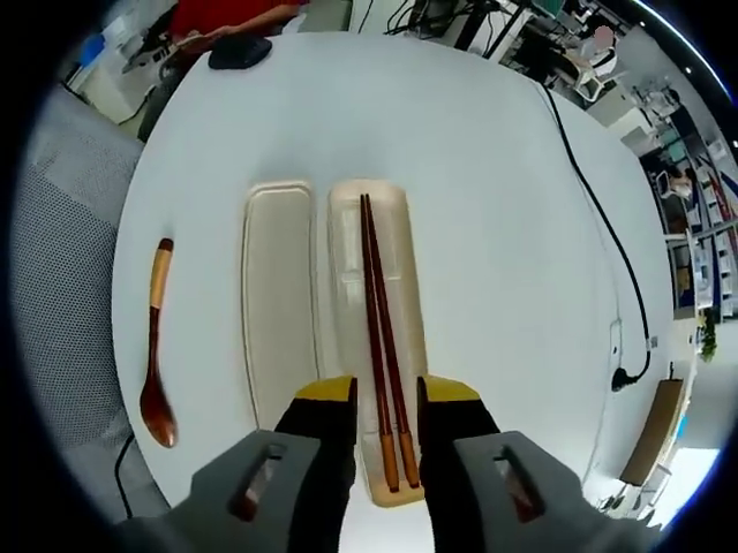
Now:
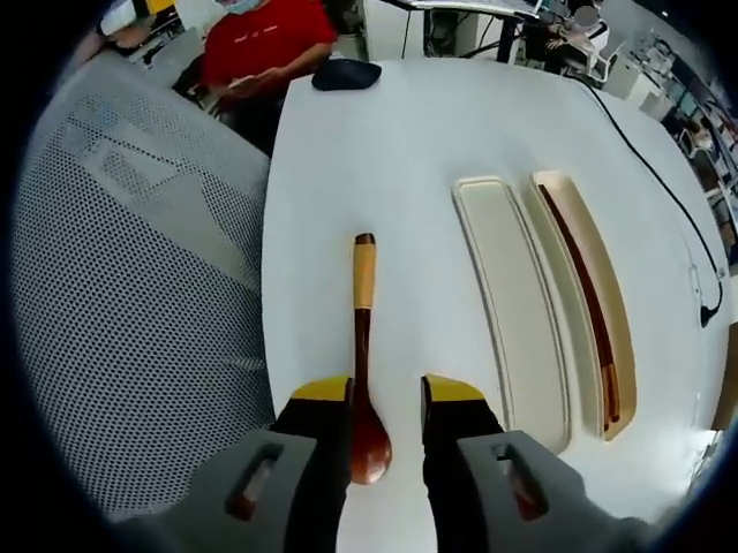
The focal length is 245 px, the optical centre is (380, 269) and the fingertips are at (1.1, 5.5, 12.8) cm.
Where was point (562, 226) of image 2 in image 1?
[369, 246]
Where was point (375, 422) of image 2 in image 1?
[161, 400]
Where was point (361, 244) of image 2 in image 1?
[161, 249]
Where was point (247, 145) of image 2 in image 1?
[128, 129]
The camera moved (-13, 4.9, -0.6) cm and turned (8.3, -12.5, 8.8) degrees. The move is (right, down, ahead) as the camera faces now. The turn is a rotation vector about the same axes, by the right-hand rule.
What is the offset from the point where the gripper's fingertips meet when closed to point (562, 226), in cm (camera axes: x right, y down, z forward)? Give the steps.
Match in image 1: (369, 246)
Lens distortion: too large to triangulate
Depth by eye ≈ 16.7 cm
Right of the camera ≈ 15.8 cm
Down from the camera ≈ -3.8 cm
Offset = (right, down, depth) - fingertips = (15.8, -3.8, 16.7) - (1.1, 5.5, 12.8) = (14.7, -9.3, 3.9) cm
Between the fingers? no
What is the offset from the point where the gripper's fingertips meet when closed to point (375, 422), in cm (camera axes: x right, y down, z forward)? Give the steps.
Match in image 1: (161, 400)
Lens distortion: too large to triangulate
Depth by eye ≈ 13.5 cm
Right of the camera ≈ -0.3 cm
Down from the camera ≈ 9.8 cm
Offset = (right, down, depth) - fingertips = (-0.3, 9.8, 13.5) - (1.1, 5.5, 12.8) = (-1.4, 4.3, 0.7) cm
Between the fingers? no
